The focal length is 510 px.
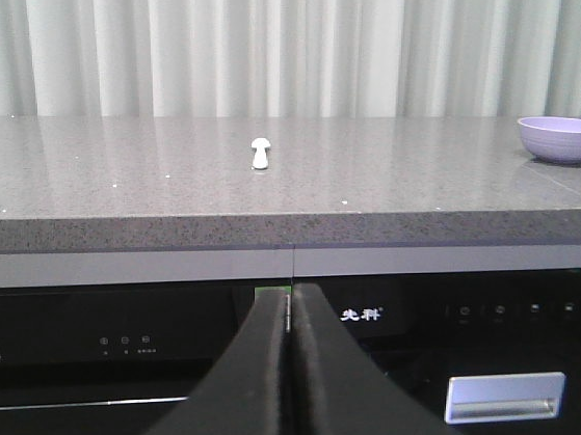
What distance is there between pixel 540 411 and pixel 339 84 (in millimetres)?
775

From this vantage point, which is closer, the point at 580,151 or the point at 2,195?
the point at 2,195

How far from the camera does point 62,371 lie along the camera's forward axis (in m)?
0.65

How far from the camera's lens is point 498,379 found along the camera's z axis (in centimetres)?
71.7

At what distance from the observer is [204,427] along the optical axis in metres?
0.07

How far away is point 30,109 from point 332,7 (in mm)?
726

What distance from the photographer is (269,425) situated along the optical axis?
0.07m

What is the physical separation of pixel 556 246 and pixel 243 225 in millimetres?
388

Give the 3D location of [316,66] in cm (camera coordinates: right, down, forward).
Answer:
(6.0, -35.2, 118.9)

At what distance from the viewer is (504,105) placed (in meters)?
1.27

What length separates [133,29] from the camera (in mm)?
1151

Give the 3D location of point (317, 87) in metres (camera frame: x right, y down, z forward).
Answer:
(0.063, -0.306, 1.201)

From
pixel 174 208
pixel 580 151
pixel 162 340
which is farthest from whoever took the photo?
pixel 580 151

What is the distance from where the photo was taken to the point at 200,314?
25.13 inches

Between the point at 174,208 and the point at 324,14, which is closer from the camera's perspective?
the point at 174,208

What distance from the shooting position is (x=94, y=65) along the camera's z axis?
3.801 ft

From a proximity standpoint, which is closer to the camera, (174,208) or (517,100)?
(174,208)

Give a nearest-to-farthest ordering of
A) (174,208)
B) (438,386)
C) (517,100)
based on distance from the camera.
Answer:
(174,208), (438,386), (517,100)

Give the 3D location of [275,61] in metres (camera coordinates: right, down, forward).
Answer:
(-0.033, -0.355, 1.156)

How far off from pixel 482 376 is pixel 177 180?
0.49m

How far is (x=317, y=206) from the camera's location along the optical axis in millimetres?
616

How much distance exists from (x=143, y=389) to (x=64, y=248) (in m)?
0.21

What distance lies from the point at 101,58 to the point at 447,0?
778mm
